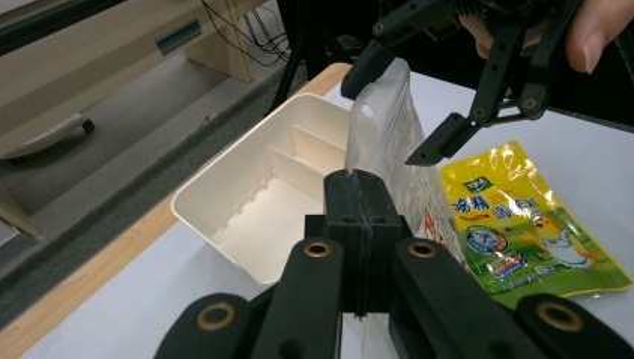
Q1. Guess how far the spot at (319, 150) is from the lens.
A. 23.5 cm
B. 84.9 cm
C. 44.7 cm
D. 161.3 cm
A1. C

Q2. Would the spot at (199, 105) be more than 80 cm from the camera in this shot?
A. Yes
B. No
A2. A

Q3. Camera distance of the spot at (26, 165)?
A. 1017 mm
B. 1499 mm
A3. B

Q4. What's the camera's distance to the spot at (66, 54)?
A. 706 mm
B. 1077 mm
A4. B

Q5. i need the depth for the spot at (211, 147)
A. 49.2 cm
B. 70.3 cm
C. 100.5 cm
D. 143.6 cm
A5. D

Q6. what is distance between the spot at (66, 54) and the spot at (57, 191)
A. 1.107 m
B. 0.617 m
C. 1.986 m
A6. B

